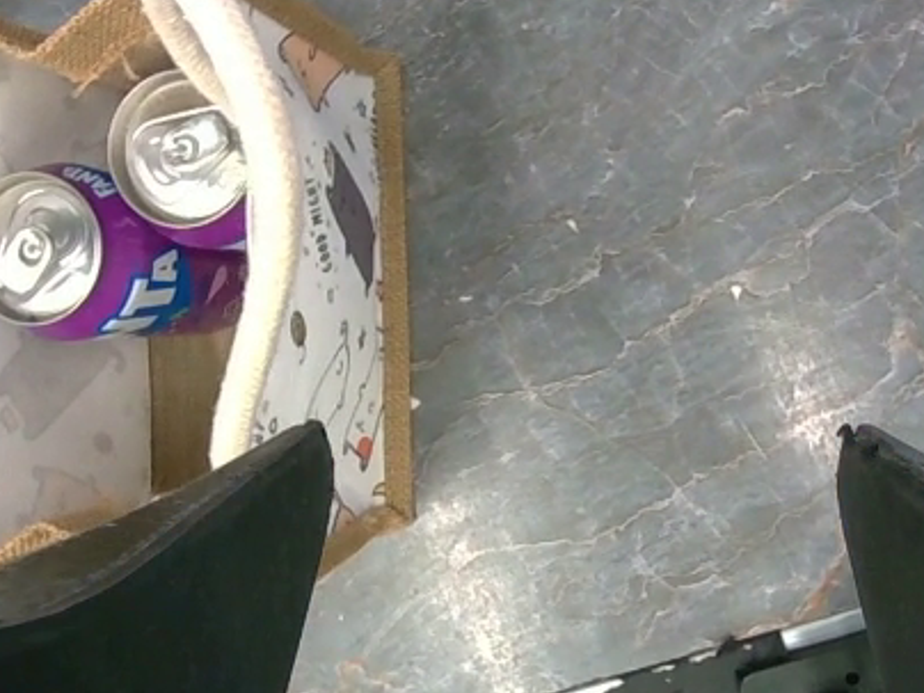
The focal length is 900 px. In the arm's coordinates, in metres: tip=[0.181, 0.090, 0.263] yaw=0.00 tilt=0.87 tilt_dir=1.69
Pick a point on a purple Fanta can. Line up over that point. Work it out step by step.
Purple Fanta can: at (60, 257)
Going straight down, the gripper lands at: (664, 381)
Offset right in the picture: about -0.205 m
Offset up in the picture: about 0.048 m
Picture right, in the arm's axes = (cos(yaw), sin(yaw)) = (cos(0.00), sin(0.00)) = (1.000, 0.000)
Picture up, in the arm's axes = (-sin(yaw), cos(yaw)) = (0.000, 1.000)
Move = offset right * picture right + offset up * picture up = -0.205 * (1.000, 0.000) + 0.048 * (0.000, 1.000) = (-0.205, 0.048) m
New position = tip + move = (0.181, 0.090) + (-0.205, 0.048) = (-0.024, 0.138) m
Distance to move = sqrt((-0.205)^2 + 0.048^2) = 0.211 m
Already lined up (within 0.02 m)? 0.211 >= 0.02, so no
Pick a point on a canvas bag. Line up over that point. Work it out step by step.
Canvas bag: at (10, 440)
Going straight down, the gripper lands at: (664, 381)
Offset right in the picture: about -0.242 m
Offset up in the picture: about -0.019 m
Picture right, in the arm's axes = (cos(yaw), sin(yaw)) = (cos(0.00), sin(0.00)) = (1.000, 0.000)
Picture up, in the arm's axes = (-sin(yaw), cos(yaw)) = (0.000, 1.000)
Move = offset right * picture right + offset up * picture up = -0.242 * (1.000, 0.000) + (-0.019) * (0.000, 1.000) = (-0.242, -0.019) m
New position = tip + move = (0.181, 0.090) + (-0.242, -0.019) = (-0.061, 0.071) m
Distance to move = sqrt((-0.242)^2 + (-0.019)^2) = 0.243 m
Already lined up (within 0.02 m)? 0.243 >= 0.02, so no
